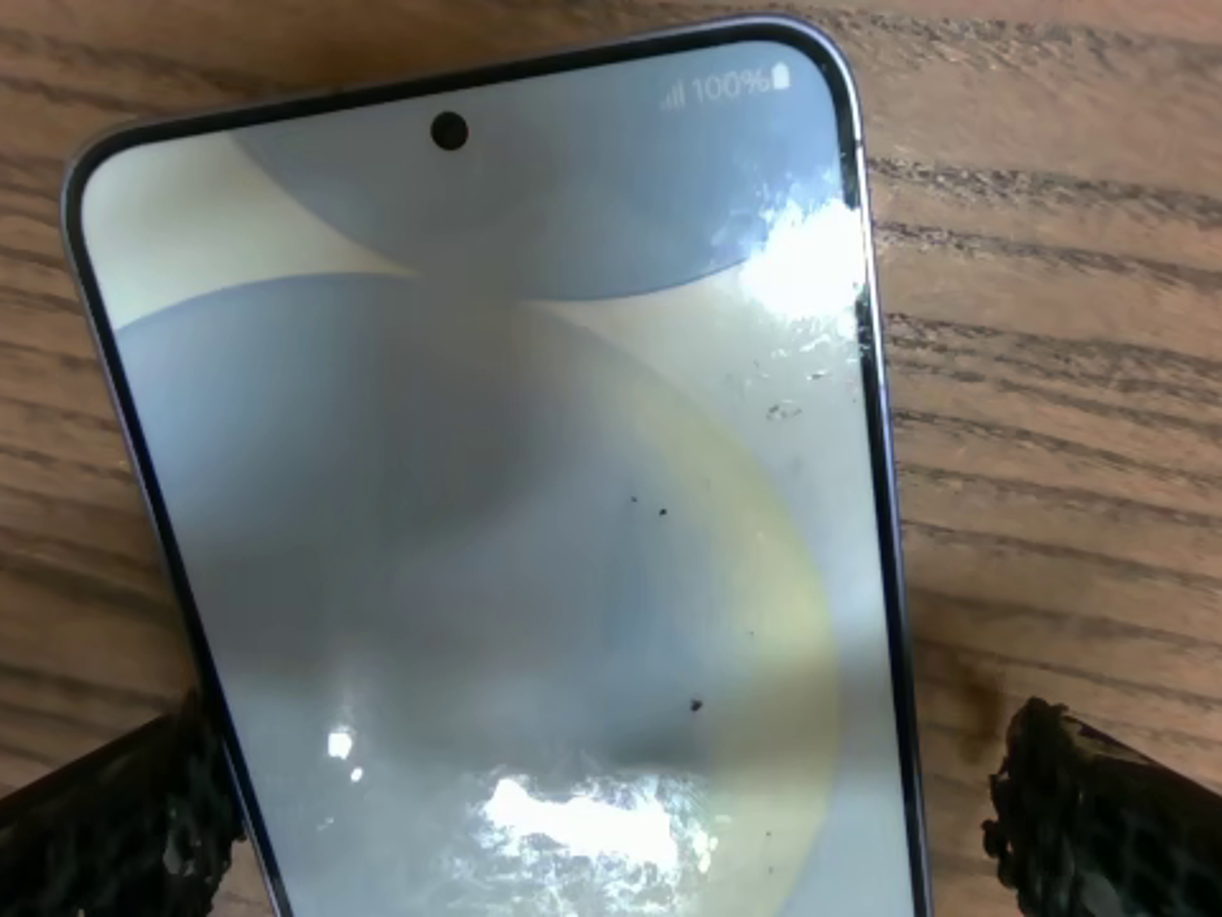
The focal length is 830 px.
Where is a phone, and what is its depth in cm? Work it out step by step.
Position in the image: (479, 294)
Endpoints: (159, 532), (891, 460)
Size in pixels = sqrt((891 - 159)^2 + (532 - 460)^2) = 736 px
Actual size ≈ 8.2 cm
Depth = focal length * actual size / size in pixels = 830 * 8.2 / 736 = 9.2 cm
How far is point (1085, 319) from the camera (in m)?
0.094
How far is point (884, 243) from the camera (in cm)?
9.1
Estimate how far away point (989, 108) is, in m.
0.088
